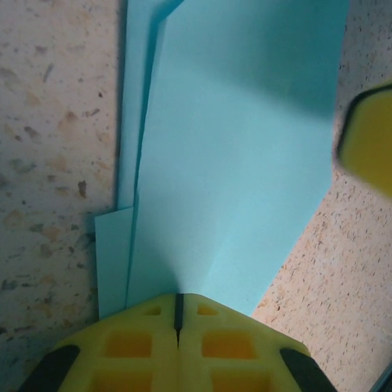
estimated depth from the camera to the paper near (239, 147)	9.9 centimetres.
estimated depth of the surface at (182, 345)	6.3 centimetres.
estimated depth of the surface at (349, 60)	13.4 centimetres.
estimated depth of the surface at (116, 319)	7.3 centimetres.
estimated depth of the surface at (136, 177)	7.5 centimetres.
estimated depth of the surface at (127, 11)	6.4 centimetres.
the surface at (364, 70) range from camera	14.6 centimetres.
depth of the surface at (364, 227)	19.4 centimetres.
